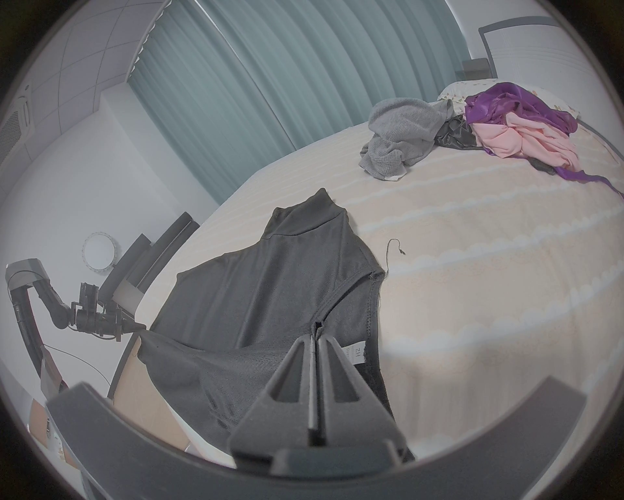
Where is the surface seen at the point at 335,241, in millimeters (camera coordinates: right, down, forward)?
(32, -12, 226)

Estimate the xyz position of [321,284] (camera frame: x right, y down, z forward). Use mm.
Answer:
(12, 39, 191)

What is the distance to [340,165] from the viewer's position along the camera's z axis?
1.493 feet

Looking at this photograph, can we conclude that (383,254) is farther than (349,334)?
Yes

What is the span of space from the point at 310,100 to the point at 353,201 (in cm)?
145.3

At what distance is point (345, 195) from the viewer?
0.312m

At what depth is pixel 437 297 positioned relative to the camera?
0.401 ft

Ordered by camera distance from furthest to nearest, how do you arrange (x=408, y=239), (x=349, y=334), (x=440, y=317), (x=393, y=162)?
(x=393, y=162)
(x=408, y=239)
(x=349, y=334)
(x=440, y=317)

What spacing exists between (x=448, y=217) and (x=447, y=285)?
0.304 ft

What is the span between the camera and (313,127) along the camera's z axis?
51.14 inches

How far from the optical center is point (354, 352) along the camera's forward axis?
0.405ft

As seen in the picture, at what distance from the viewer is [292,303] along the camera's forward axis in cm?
19.6

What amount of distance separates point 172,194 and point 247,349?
106.18 inches

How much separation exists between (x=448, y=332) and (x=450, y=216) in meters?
0.138

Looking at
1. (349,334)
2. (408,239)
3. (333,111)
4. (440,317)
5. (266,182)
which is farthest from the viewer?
(333,111)

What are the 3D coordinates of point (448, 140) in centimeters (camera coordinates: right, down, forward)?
(29.7, -23.8, 26.1)

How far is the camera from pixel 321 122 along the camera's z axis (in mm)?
1250

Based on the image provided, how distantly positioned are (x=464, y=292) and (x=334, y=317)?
4.81 inches

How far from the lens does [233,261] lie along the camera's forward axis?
345 mm

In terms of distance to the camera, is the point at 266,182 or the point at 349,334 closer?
the point at 349,334

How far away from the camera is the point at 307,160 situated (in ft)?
2.419

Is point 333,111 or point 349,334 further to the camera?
point 333,111

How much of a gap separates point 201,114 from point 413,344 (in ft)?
8.283
